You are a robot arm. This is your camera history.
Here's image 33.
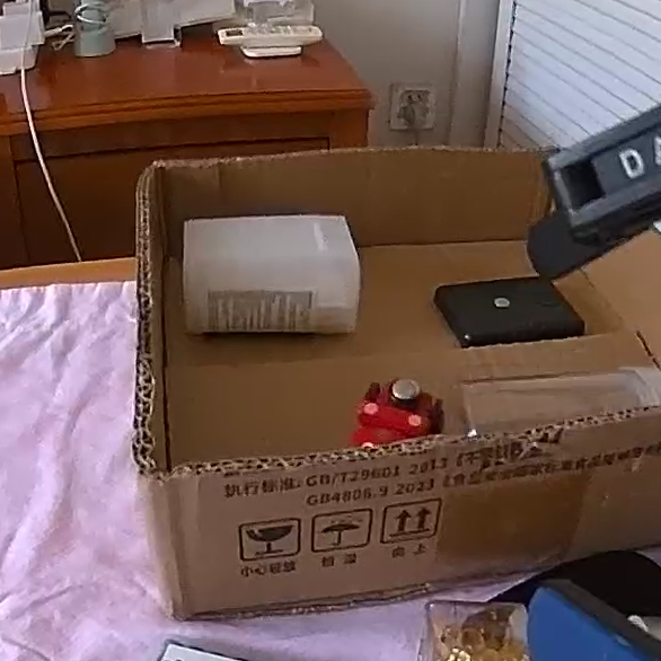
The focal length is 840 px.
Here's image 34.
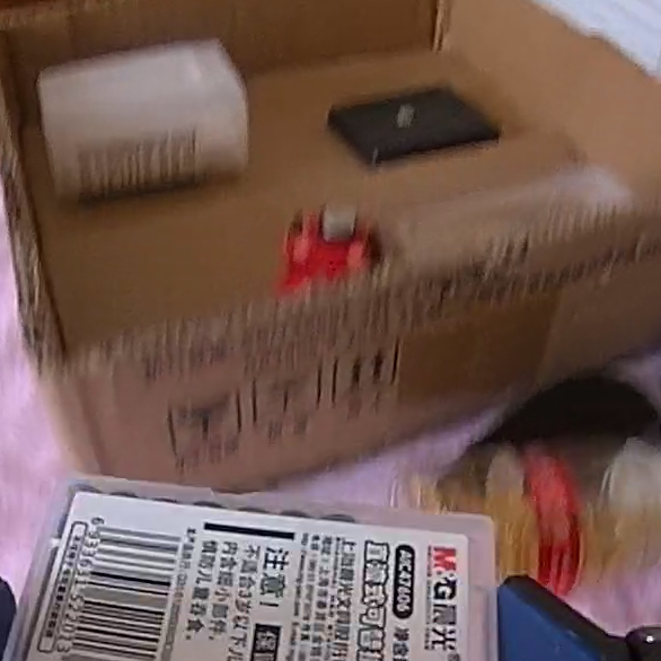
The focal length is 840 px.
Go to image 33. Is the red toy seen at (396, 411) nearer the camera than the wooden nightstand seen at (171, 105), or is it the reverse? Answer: red toy
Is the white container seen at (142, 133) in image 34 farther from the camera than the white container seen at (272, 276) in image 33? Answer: No
